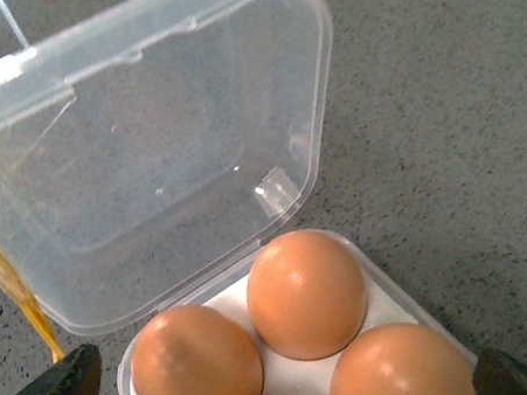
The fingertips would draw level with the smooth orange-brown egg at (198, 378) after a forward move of 2.7 centimeters.
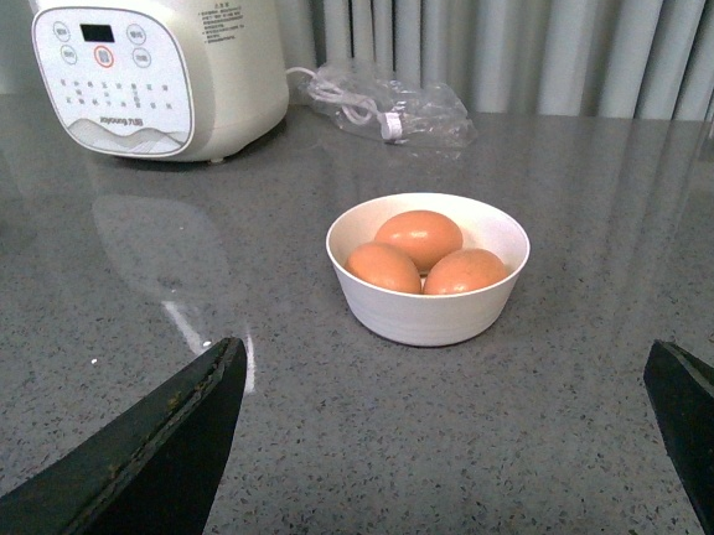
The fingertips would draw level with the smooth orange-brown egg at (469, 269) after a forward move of 14.8 centimeters.
